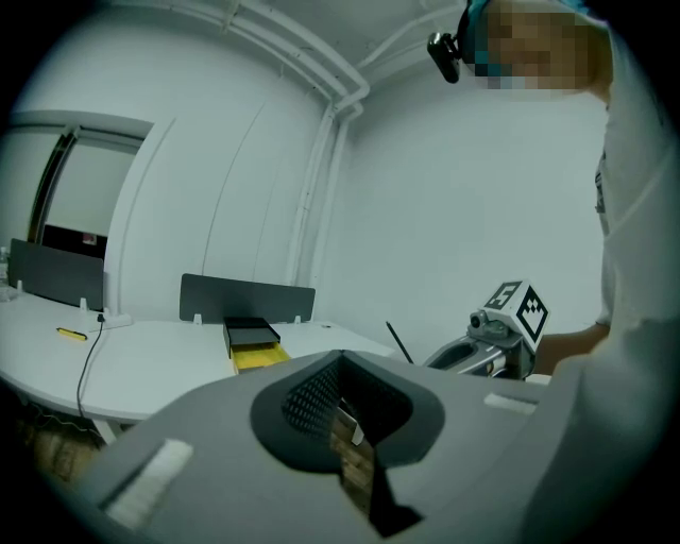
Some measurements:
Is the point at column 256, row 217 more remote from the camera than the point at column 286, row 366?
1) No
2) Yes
2
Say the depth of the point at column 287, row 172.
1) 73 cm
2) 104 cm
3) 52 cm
2
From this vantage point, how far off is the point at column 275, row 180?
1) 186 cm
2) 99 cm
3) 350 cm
2
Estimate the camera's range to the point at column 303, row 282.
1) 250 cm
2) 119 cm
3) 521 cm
2
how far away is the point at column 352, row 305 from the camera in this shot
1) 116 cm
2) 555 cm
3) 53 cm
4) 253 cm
1
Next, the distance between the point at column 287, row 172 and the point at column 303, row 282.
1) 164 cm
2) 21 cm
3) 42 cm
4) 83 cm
4
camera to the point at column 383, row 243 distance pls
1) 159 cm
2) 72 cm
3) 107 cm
3
